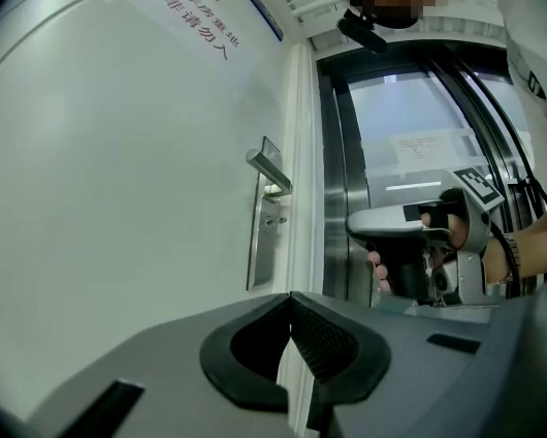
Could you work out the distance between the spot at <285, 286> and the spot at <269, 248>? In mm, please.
Somewhere around 95 millimetres.
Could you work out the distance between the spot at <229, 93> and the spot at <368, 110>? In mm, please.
Somewhere around 892 millimetres.
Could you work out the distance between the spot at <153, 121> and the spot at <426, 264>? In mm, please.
Somewhere around 357 millimetres.
